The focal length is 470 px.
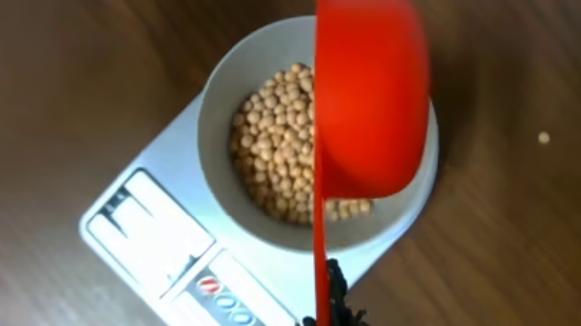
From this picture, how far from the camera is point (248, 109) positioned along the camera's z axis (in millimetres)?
270

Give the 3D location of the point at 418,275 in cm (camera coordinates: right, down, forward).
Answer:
(8.6, 7.5, 30.2)

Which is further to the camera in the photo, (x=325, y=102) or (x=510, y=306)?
(x=510, y=306)

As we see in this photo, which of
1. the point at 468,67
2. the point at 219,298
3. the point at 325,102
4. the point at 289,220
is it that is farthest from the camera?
the point at 468,67

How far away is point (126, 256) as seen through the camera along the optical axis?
0.299m

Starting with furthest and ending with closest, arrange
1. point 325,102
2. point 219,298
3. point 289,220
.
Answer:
point 219,298, point 289,220, point 325,102

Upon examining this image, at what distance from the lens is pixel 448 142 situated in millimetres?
311

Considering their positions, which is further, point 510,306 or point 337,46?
point 510,306

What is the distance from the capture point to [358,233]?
9.43 inches

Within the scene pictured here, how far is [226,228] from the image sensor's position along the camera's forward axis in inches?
11.45

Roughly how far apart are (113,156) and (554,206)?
30.1 cm

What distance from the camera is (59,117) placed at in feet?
1.075

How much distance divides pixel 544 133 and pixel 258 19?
0.211 metres

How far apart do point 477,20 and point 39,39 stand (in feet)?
0.989

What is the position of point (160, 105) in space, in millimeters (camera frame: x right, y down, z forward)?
(-87, -39, 325)

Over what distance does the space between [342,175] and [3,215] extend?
0.957ft

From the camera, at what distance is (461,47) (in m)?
0.318

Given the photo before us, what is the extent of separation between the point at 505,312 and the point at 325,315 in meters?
0.260

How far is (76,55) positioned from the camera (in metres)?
0.332

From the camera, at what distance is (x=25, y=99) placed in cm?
33.0

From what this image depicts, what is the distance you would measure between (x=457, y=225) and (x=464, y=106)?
0.081 metres

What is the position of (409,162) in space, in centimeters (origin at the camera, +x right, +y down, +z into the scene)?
(3.2, 0.0, 12.1)
